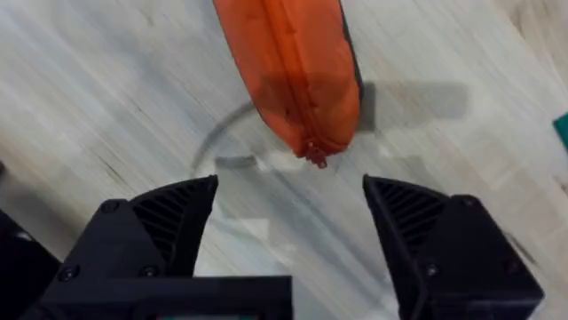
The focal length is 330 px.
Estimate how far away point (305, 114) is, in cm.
20.1
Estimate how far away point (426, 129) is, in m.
0.282
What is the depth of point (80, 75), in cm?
28.4
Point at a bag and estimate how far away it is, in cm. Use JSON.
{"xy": [287, 35], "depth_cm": 18.2}
